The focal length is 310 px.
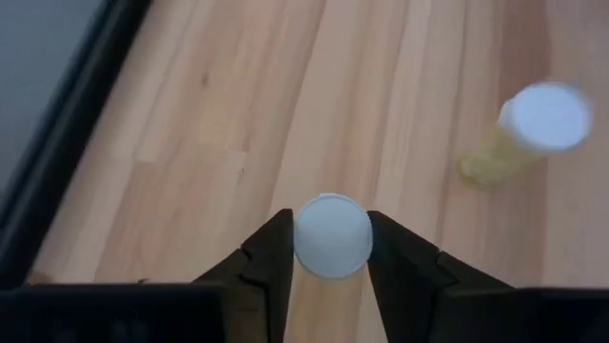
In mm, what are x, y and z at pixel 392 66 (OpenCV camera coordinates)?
(53, -67, 189)

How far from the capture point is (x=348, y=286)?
0.155 m

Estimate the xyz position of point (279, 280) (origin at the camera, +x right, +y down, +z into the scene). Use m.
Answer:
(-0.007, 0.025, 0.074)

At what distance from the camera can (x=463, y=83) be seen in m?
0.181

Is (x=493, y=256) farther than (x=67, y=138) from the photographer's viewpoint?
No

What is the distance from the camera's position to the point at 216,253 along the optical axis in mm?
166

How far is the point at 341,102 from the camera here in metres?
0.185

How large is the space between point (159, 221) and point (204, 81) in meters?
0.092

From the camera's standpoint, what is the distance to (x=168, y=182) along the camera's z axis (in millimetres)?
181

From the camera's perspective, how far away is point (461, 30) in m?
0.192

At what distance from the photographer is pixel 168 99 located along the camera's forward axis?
0.199m

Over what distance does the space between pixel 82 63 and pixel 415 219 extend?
22.2cm

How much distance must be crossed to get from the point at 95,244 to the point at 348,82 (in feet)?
0.577

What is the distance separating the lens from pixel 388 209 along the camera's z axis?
0.538 feet

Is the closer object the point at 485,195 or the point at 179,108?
the point at 485,195

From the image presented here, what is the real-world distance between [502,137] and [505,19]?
0.119 m

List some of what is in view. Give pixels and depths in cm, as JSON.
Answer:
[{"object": "white-capped bottle", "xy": [332, 236], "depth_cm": 9.5}]

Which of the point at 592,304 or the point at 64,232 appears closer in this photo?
the point at 592,304
